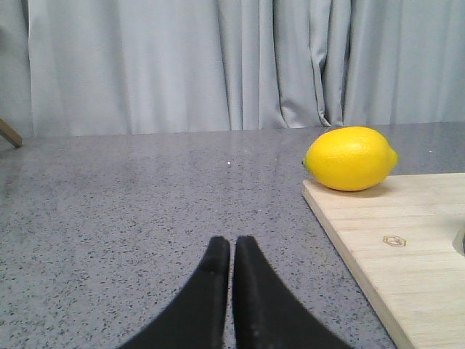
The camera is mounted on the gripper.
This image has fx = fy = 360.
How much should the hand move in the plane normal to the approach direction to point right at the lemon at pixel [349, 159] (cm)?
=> right: 11.6; down: 4.9
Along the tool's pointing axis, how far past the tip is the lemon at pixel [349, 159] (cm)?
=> 22.5
